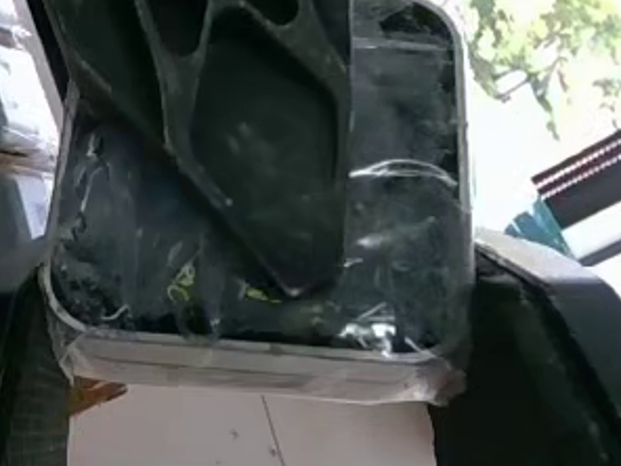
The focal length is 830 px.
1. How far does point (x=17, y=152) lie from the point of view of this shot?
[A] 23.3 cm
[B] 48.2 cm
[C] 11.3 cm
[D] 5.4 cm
[A]
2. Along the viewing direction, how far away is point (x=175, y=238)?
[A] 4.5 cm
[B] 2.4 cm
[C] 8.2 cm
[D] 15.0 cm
[C]
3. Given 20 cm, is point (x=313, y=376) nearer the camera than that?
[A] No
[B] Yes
[B]
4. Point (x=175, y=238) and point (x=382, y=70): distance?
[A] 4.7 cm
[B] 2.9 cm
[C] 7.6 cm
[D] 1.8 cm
[B]
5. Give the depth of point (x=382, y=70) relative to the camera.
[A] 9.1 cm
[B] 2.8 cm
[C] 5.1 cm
[A]
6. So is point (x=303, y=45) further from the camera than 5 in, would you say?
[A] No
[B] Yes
[A]
